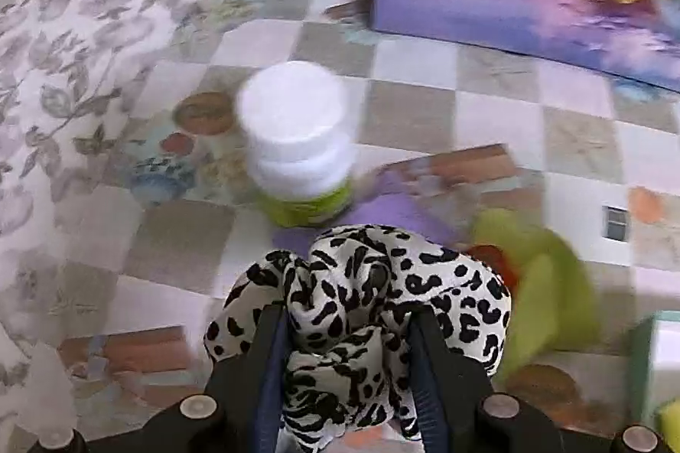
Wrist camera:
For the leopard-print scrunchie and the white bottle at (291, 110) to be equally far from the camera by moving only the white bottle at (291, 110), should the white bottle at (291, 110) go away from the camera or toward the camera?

toward the camera

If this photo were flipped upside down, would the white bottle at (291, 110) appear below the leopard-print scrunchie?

yes

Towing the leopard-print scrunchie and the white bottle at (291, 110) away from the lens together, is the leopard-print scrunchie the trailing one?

yes

